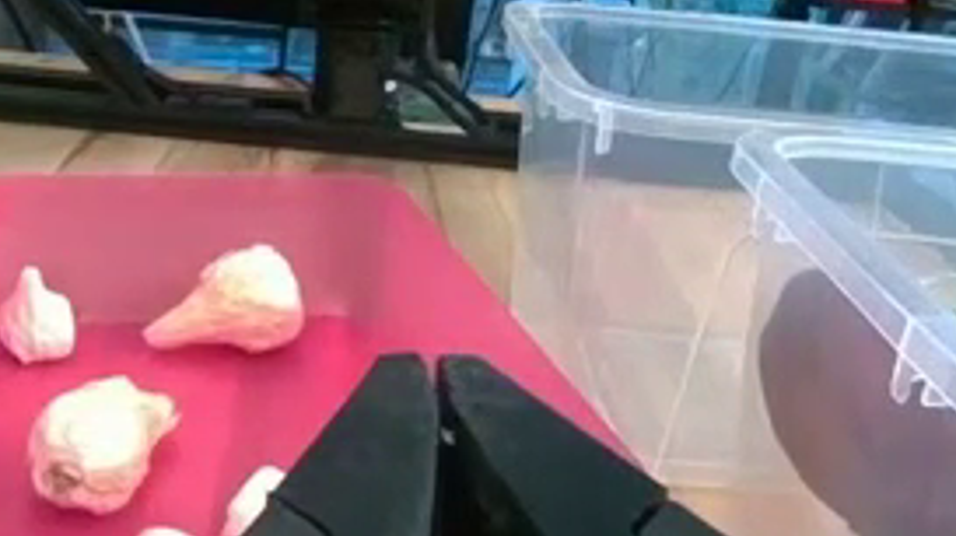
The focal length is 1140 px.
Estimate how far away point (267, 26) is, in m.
1.09
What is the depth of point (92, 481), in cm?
35.9
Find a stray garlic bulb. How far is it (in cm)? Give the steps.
Location: (239, 313)
Opposite edges: (224, 257), (224, 345)
Span in the image = 345 - 257 = 88 px
True span ≈ 3.7 cm
Depth = focal length × true span / span in the image = 1140 × 3.7 / 88 = 47.9 cm
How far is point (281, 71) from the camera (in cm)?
87.2
